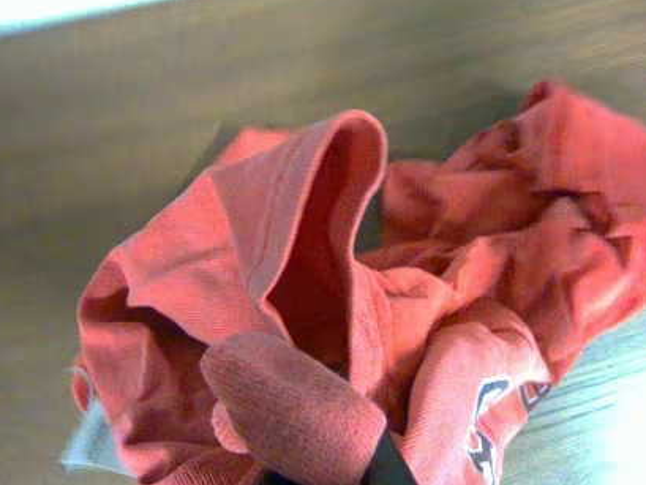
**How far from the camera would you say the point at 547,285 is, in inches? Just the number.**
14.6

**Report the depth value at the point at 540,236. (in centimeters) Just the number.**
37.4

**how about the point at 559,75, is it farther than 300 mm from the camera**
yes

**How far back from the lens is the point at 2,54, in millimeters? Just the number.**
395

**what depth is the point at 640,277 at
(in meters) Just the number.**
0.373

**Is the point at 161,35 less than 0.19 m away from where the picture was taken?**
no

